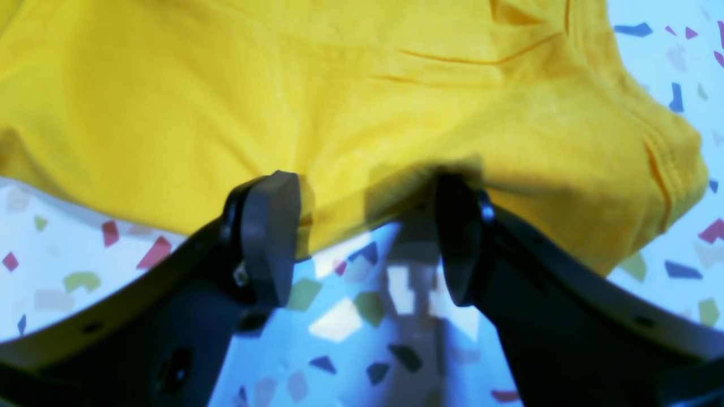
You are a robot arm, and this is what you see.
**Quick one: depth of the spot at pixel column 162, row 356? No need to be exact.**
6 centimetres

**What's the depth to the spot at pixel column 602, row 367? No need to be exact.**
5 centimetres

**Let me know the depth of the spot at pixel column 511, row 327. No need to be exact.**
8 centimetres

**what's the real distance the spot at pixel column 602, row 367 to the spot at pixel column 162, row 356
No need to be exact.**
8 centimetres

